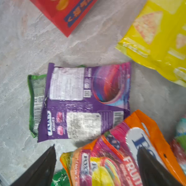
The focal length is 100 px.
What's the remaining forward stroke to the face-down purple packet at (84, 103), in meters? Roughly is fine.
0.09
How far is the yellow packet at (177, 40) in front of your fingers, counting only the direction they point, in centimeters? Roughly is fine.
12
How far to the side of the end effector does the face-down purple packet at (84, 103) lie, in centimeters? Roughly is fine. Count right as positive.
-2
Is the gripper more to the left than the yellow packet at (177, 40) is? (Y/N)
Y.
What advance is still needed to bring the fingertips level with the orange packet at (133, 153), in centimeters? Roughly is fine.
4
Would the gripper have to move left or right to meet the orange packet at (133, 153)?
right
